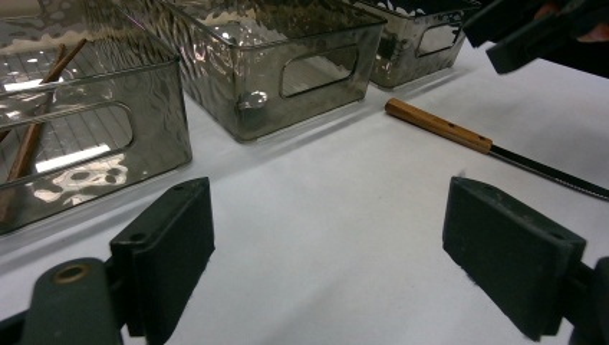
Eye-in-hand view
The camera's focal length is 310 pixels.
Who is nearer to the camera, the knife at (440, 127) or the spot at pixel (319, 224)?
spot at pixel (319, 224)

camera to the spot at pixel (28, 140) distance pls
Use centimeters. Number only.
21

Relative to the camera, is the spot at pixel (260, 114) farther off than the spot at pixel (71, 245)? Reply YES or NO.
YES

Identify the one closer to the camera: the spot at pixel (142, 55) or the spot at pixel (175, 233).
spot at pixel (175, 233)

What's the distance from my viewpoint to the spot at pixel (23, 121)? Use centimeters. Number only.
14

